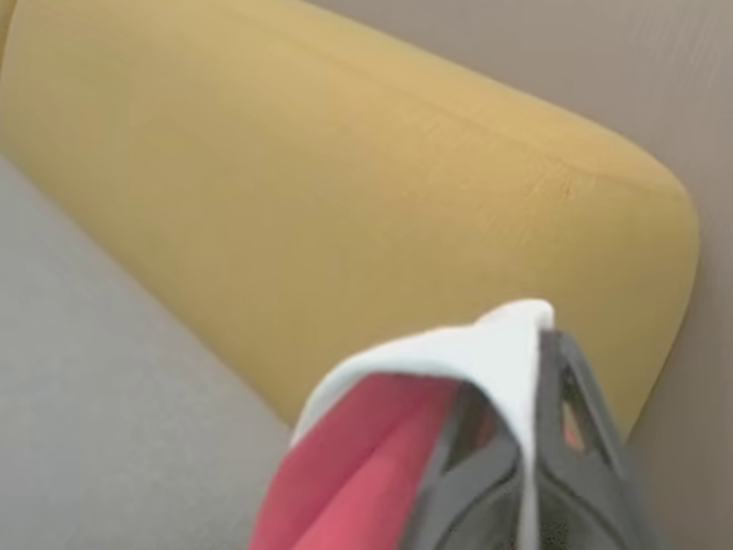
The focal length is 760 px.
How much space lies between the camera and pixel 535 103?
28.50 inches

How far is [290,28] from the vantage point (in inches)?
34.90

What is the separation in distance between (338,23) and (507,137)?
370 mm

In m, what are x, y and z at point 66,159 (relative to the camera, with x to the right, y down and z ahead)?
(-0.409, -0.161, 1.157)

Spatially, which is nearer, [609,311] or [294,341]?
[609,311]

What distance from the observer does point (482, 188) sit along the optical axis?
2.039 feet

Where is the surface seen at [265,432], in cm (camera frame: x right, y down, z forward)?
(-8.4, 13.6, 67.7)

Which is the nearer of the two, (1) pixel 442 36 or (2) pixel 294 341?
(2) pixel 294 341

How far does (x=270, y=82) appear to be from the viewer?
83.6 centimetres

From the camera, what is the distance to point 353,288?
27.81 inches

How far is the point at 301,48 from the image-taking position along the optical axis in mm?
847

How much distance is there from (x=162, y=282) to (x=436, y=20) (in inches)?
20.38

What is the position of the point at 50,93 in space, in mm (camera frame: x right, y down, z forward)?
(-453, -266, 1216)

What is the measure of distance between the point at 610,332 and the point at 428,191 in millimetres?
205

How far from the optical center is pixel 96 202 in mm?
1085

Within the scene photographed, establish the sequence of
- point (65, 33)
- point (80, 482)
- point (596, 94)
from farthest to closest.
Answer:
1. point (65, 33)
2. point (596, 94)
3. point (80, 482)

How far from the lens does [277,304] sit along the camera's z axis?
2.570ft

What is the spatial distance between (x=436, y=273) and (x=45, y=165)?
787 mm

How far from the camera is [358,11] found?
120.6 centimetres

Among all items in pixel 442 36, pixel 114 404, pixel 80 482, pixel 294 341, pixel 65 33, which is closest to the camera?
pixel 80 482

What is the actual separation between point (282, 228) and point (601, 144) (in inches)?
12.83

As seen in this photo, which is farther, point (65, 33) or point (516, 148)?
point (65, 33)

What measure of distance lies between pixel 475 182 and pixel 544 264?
93mm
